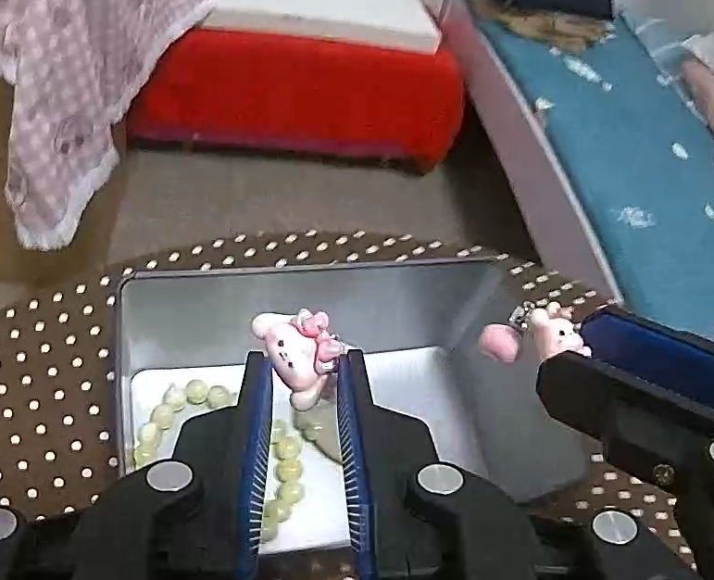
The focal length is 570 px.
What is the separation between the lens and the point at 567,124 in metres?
1.009

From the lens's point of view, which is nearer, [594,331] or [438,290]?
[594,331]

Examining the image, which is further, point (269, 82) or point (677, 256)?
point (269, 82)

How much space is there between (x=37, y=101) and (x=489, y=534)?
0.681m

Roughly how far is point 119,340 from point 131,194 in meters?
1.161

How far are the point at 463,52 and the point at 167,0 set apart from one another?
73.0cm

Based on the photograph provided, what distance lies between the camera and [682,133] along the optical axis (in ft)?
3.753

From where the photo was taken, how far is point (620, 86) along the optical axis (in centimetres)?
118.7

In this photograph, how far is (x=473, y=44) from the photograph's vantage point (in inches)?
49.63

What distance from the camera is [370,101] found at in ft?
4.086

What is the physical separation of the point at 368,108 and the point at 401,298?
1121 mm

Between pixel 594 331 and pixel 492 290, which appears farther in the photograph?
pixel 492 290

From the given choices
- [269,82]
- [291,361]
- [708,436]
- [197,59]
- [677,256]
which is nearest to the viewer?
[708,436]

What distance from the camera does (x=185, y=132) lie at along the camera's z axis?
123.8cm

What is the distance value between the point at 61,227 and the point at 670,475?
0.728 metres

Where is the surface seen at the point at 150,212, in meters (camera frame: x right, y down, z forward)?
(-0.453, -0.165, 1.196)

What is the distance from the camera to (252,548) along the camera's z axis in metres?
0.074

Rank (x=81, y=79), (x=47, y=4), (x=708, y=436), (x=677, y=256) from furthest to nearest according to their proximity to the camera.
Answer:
(x=677, y=256) → (x=81, y=79) → (x=47, y=4) → (x=708, y=436)

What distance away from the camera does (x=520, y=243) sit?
141.5 cm

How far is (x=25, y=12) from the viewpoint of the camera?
514mm

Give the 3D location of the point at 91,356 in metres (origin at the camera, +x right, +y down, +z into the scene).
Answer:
(-0.112, 0.030, 0.226)

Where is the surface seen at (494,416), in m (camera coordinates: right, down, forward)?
(0.057, 0.053, 0.228)

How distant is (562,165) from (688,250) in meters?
0.275
